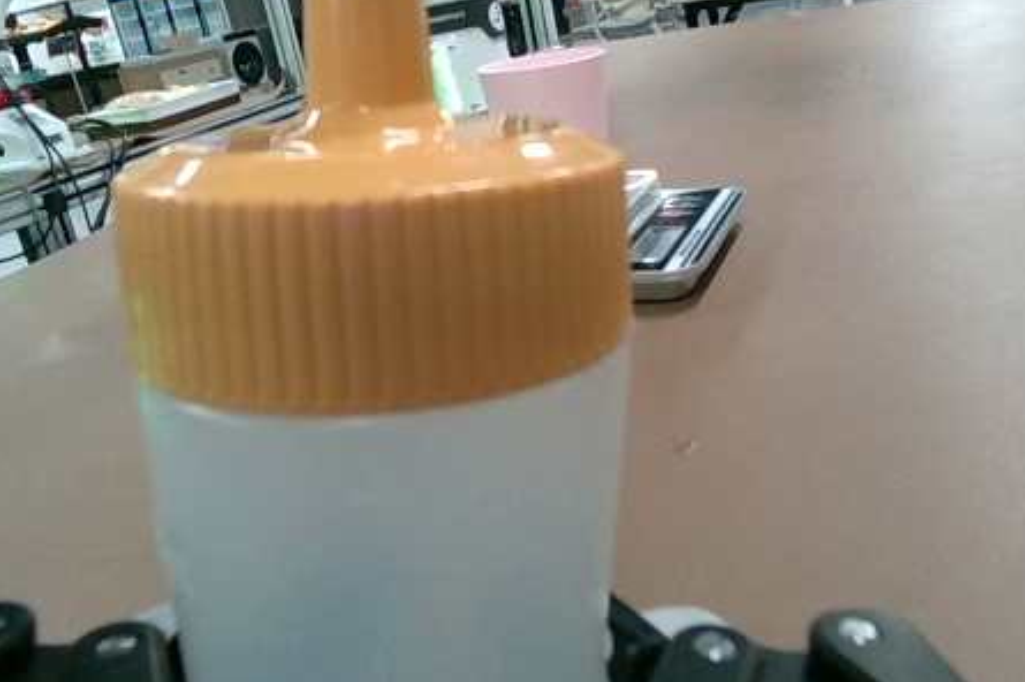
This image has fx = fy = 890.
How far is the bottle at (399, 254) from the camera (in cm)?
8.4
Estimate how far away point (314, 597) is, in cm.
8.1
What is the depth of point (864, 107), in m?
0.788
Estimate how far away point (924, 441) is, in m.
0.303
